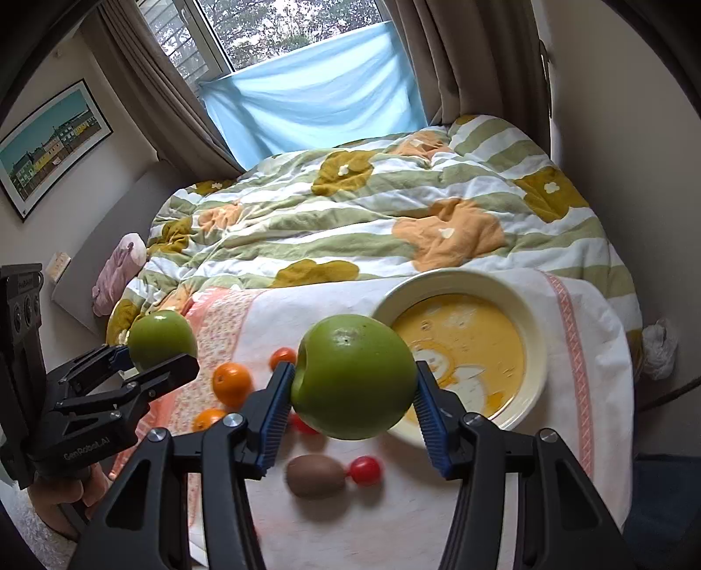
<question>Distance of the cream bowl at (537,346) from the lens? I need it in centimetres. Tell me briefly.</question>
<answer>The depth of the cream bowl at (537,346) is 21.8 cm.</answer>
<question>Range to the surface at (285,404)? I need it in centimetres. Use a full sentence.</question>
<answer>The estimated depth of the surface at (285,404) from the camera is 9.8 cm.</answer>
<question>Please report the distance between the lens and the blue sheet at (316,96). I need it in centimetres. Use a full sentence.</question>
<answer>Along the camera's viewing axis, the blue sheet at (316,96) is 110.3 cm out.</answer>
<question>Let me know how far beyond the surface at (316,267) the surface at (208,179) sits along the viewing direction. I need it in centimetres. Use a full sentence.</question>
<answer>Along the optical axis, the surface at (208,179) is offset behind the surface at (316,267) by 68.7 cm.</answer>
<question>Depth estimate for the surface at (353,351), please. I need it in centimetres. Use a full sentence.</question>
<answer>From the viewpoint of this photo, the surface at (353,351) is 9.2 cm away.</answer>
<question>From where this photo was taken, how far away is the surface at (276,87)? I need it in centimetres. Use a full sentence.</question>
<answer>Relative to the camera, the surface at (276,87) sits at a depth of 106.0 cm.</answer>
<question>Measure the straight-line distance from the blue sheet at (316,96) to the cream bowl at (537,346). I need it in centimetres. Use a full sentence.</question>
<answer>The 3D distance between the blue sheet at (316,96) and the cream bowl at (537,346) comes to 146.4 cm.</answer>
